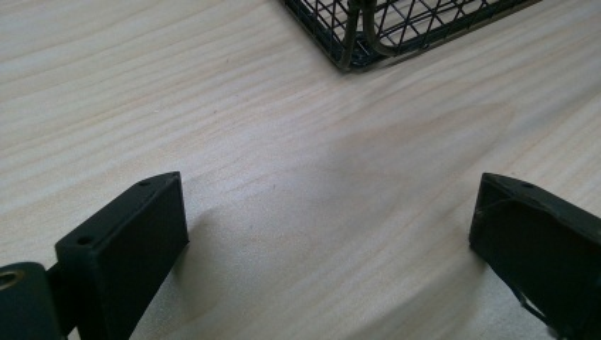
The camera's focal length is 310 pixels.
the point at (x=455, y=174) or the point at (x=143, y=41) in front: point at (x=455, y=174)
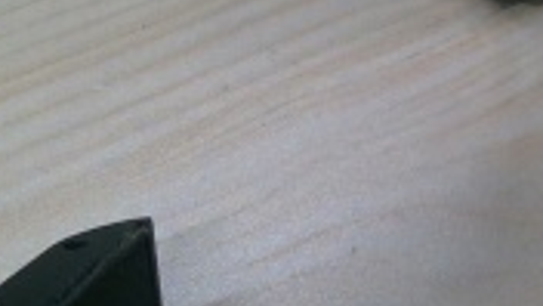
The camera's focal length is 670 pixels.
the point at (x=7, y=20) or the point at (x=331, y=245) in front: point at (x=331, y=245)
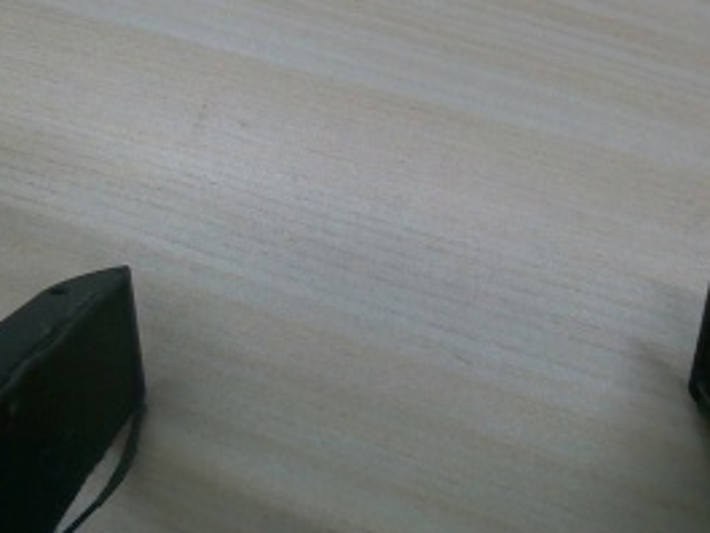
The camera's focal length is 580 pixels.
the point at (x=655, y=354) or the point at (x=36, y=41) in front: point at (x=655, y=354)
